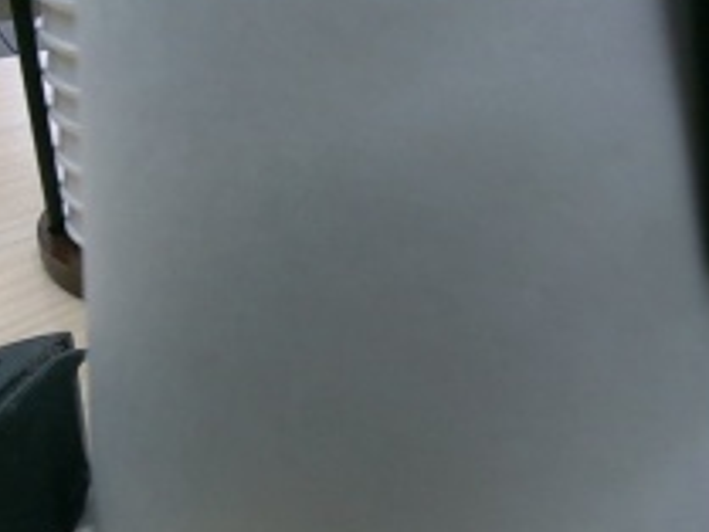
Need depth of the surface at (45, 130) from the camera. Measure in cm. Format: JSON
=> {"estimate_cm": 27.6}
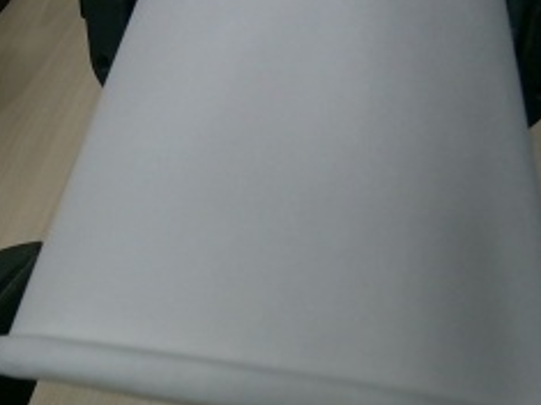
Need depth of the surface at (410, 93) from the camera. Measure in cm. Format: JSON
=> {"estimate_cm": 6.4}
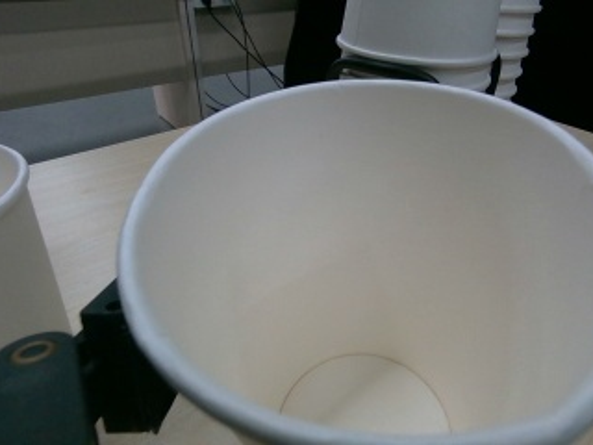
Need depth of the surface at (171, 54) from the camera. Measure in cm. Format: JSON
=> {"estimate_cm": 160.9}
